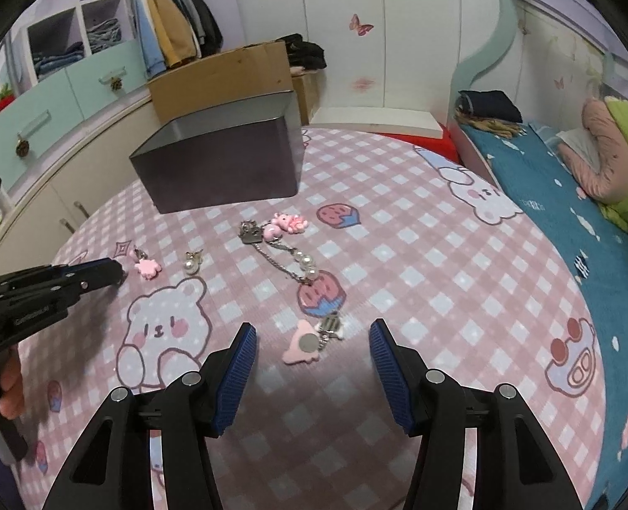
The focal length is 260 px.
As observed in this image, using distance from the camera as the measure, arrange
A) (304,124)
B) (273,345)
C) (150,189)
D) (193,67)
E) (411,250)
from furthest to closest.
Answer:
(304,124), (193,67), (150,189), (411,250), (273,345)

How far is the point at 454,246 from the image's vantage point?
15.6 centimetres

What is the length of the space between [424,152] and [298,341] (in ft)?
0.754

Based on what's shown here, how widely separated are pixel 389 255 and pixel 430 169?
122mm

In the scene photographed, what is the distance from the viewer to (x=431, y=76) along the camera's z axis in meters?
1.049

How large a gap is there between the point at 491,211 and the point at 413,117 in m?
1.242

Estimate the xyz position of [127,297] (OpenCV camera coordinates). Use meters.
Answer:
(-0.143, 0.031, 0.158)

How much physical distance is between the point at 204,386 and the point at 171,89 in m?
0.975

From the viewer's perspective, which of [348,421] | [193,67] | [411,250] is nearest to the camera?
[348,421]

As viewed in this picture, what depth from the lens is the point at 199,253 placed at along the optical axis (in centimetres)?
17.6

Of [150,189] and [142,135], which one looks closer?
[150,189]

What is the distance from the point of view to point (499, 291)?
0.129 m

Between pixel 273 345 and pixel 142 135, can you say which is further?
pixel 142 135

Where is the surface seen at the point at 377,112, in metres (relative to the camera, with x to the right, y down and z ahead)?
(0.341, -0.768, 1.202)

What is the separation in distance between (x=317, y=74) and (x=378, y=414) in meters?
1.537

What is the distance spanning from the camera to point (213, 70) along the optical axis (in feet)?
1.979

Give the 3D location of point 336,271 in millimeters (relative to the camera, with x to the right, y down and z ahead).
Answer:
(14, 10, 154)

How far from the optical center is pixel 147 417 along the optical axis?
0.056 metres

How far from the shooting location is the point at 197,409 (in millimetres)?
62

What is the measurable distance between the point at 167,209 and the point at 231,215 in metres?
0.076

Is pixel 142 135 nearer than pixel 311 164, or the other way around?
pixel 311 164

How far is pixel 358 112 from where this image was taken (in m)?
1.210

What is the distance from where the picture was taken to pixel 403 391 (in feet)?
0.236
